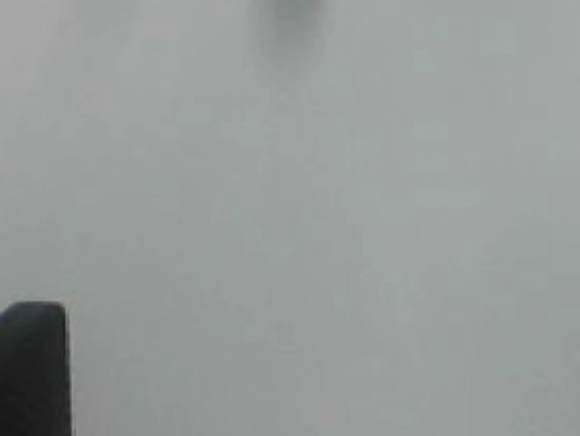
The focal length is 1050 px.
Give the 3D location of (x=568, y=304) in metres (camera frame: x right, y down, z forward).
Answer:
(0.098, 0.030, 0.373)

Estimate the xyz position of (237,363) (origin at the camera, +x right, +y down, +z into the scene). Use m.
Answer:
(-0.018, 0.050, 0.374)

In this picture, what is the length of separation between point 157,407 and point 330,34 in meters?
0.175

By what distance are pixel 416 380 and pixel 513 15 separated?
6.80 inches

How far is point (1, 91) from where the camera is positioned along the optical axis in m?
0.449

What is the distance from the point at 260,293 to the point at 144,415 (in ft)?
0.188

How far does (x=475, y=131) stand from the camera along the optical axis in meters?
0.415

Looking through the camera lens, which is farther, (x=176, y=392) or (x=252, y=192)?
(x=252, y=192)

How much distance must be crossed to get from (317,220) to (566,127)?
4.18 inches

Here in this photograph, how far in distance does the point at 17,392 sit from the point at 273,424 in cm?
26.3

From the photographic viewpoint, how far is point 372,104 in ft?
1.404

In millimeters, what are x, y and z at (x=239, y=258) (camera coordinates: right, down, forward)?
(-19, 15, 395)

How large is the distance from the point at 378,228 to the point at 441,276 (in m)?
0.031

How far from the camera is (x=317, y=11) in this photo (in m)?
0.458

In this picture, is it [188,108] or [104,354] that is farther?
[188,108]

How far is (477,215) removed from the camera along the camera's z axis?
0.395 m

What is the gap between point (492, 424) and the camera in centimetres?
35.3

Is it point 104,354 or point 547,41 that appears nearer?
point 104,354

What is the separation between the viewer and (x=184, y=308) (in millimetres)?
387

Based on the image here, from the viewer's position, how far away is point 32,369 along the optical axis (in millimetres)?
109

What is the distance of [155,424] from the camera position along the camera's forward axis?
36.6cm
